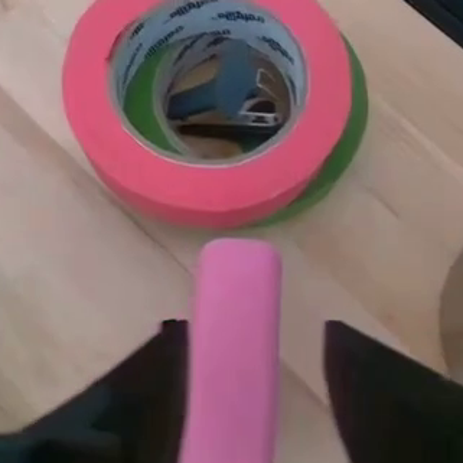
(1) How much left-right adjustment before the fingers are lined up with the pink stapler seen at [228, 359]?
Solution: 0.3 inches left
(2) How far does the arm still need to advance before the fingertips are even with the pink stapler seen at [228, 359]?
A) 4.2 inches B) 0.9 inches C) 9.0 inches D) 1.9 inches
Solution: B
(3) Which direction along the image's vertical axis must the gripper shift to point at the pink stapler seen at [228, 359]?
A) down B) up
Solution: A
